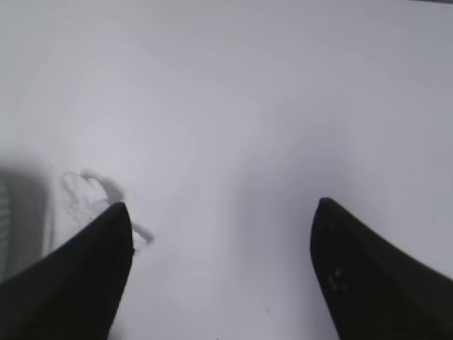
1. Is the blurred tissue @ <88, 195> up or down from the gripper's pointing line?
down
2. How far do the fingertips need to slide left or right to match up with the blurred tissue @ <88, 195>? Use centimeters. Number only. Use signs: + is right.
-12.6
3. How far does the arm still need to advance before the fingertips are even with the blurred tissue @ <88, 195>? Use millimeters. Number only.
191
